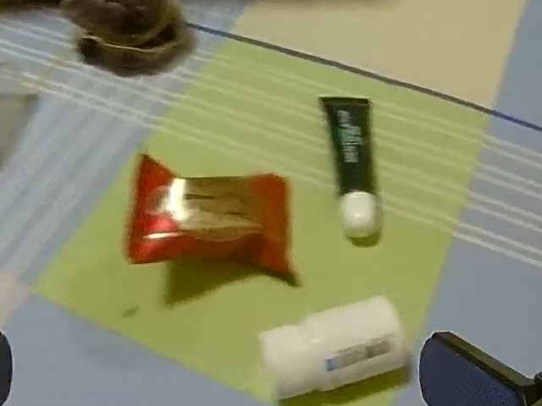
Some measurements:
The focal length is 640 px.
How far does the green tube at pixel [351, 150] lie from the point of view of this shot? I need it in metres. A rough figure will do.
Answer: About 0.27 metres
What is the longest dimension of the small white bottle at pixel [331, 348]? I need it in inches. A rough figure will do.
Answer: About 2 inches
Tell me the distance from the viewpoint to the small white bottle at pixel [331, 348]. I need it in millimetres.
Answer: About 202 millimetres
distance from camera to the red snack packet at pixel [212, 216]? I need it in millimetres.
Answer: About 233 millimetres
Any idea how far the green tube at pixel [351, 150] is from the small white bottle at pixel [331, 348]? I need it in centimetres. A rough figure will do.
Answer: About 10 centimetres
